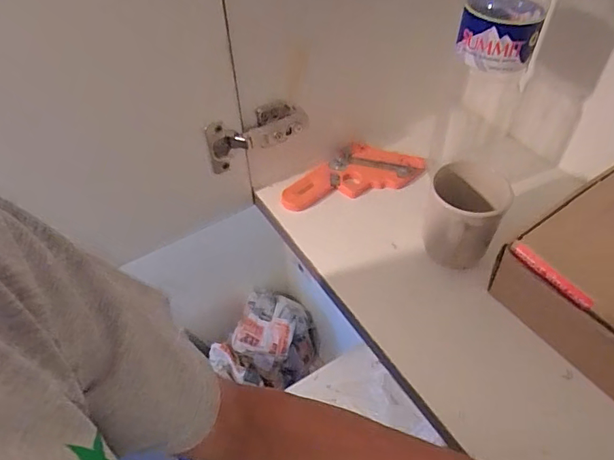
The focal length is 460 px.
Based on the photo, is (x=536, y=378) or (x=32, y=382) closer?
(x=32, y=382)

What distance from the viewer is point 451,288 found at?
46.0 centimetres

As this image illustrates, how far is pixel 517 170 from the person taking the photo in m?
0.626

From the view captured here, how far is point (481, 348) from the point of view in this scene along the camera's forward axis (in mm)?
428

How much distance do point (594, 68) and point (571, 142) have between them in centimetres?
9.3

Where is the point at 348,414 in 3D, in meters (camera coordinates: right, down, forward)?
(0.032, 0.139, 0.346)

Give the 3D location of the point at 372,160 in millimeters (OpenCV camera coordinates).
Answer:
(85, -89, 590)

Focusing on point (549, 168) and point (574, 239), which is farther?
point (549, 168)

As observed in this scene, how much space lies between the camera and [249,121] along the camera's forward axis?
517 mm

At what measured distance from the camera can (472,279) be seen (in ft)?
1.492

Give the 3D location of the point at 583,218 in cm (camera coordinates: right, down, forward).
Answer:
(25.6, -1.1, 41.3)

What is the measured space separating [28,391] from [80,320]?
53mm

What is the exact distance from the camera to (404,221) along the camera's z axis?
523mm

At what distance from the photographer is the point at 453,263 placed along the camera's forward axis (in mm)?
463

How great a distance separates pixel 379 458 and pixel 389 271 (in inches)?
8.36

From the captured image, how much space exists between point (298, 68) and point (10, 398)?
36.6 cm

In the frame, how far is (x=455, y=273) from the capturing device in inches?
18.26

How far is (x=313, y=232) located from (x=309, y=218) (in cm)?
2.1

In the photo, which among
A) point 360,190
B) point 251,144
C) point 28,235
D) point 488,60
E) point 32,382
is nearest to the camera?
point 32,382

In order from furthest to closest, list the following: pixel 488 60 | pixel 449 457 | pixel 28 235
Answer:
1. pixel 488 60
2. pixel 449 457
3. pixel 28 235

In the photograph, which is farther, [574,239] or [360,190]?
[360,190]

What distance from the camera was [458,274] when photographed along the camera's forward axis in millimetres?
463

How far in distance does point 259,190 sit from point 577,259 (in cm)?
34.6
